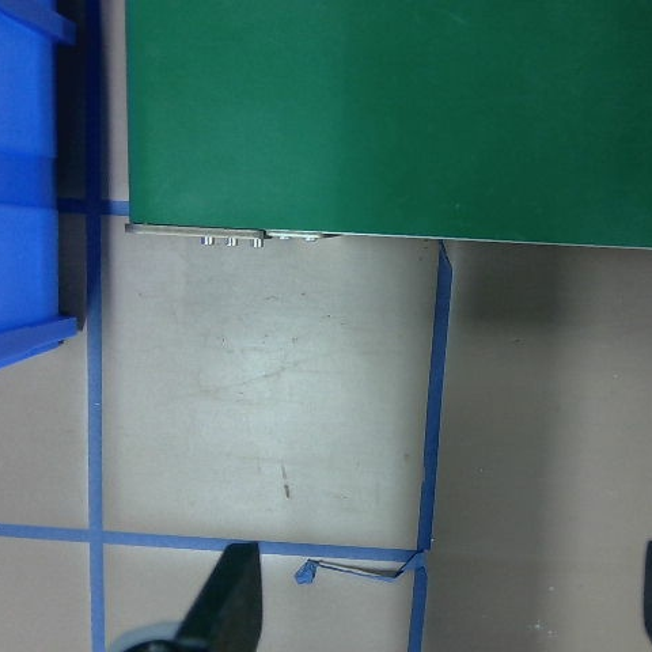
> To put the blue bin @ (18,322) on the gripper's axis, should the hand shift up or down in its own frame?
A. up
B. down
A.
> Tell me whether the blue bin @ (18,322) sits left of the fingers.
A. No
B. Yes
B.
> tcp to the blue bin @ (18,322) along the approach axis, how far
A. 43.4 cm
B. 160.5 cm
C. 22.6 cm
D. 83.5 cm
C.
